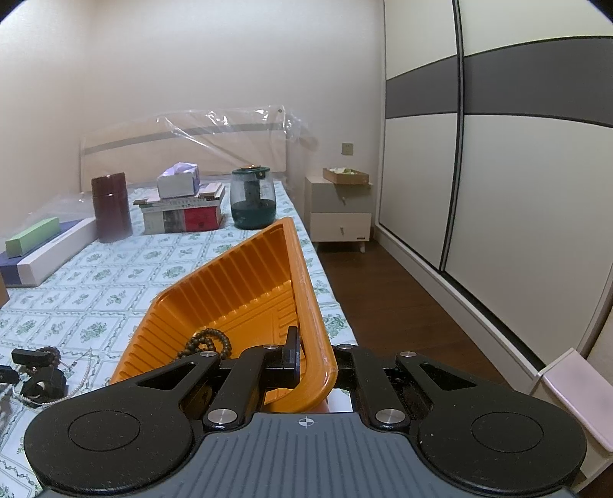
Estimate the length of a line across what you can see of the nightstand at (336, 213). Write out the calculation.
True size ≈ 42.5 cm
Endpoints: (305, 210), (371, 217)
Size in pixels = √((371 - 305)² + (217 - 210)²) = 66 px
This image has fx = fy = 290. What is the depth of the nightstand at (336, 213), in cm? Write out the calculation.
Depth = focal length · true size / size in pixels = 290 · 42.5 / 66 = 186.7 cm
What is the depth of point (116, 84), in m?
1.468
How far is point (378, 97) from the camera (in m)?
1.773
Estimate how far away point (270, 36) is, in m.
1.530
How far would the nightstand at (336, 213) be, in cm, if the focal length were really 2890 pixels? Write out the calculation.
Depth = focal length · true size / size in pixels = 2890 · 42.5 / 66 = 1861.0 cm
